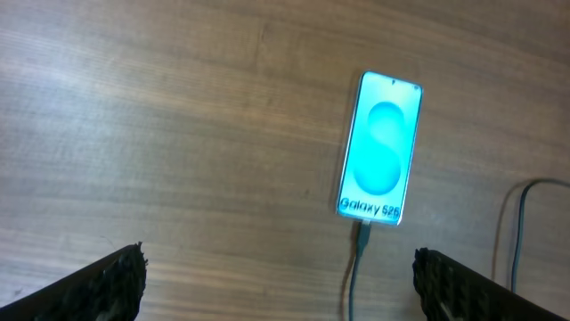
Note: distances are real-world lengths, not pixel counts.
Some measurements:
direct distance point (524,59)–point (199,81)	37.3 cm
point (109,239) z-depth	24.7 cm
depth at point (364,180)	28.6 cm
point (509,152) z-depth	33.2 cm
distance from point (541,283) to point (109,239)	47.0 cm
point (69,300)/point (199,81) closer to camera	point (69,300)
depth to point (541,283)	33.9 cm
